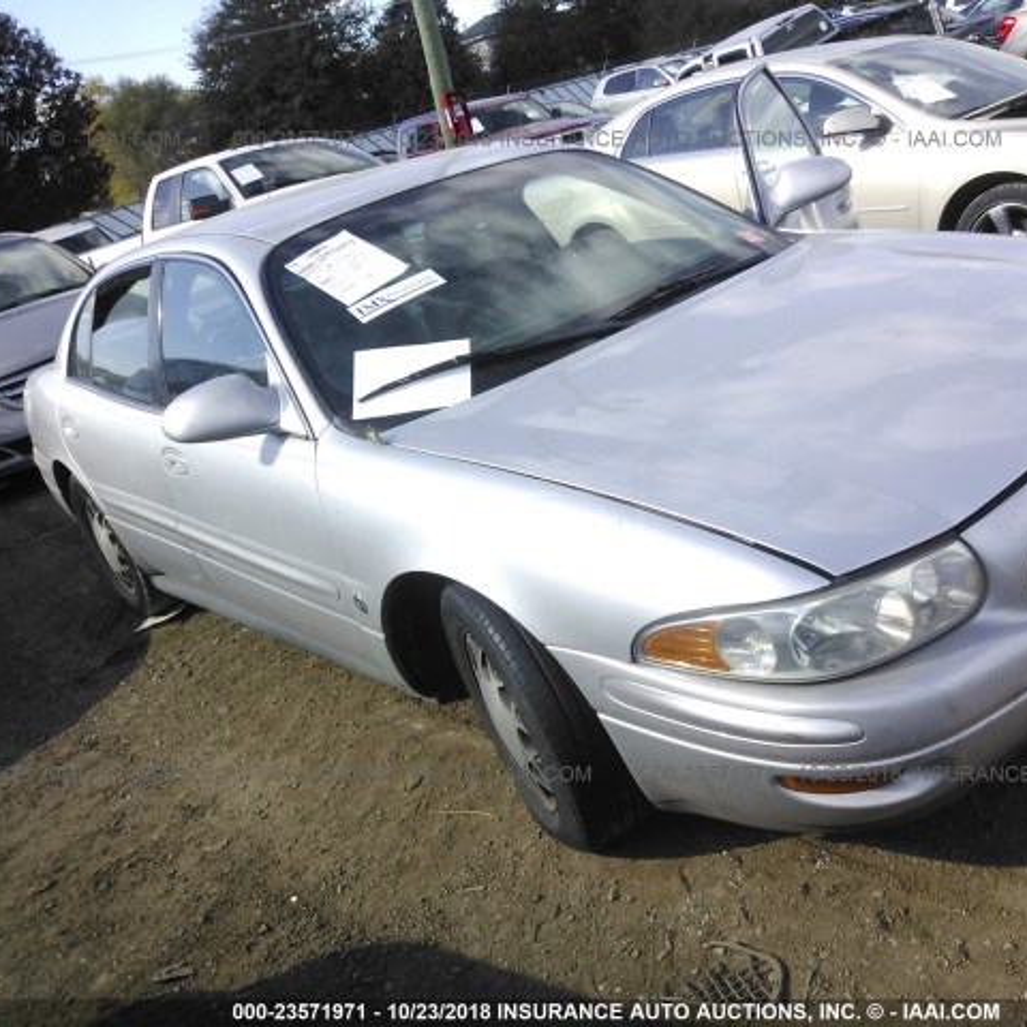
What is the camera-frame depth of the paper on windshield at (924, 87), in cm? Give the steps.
Opposite edges: (892, 80), (954, 96)
Real span across the line of sight ≈ 34.9 cm
Span in pixels = √((954 - 892)² + (96 - 80)²) = 64 px
Focal length ≈ 1180 px
Distance from the camera = focal length · real span / span in pixels = 1180 · 34.9 / 64 = 643.5 cm
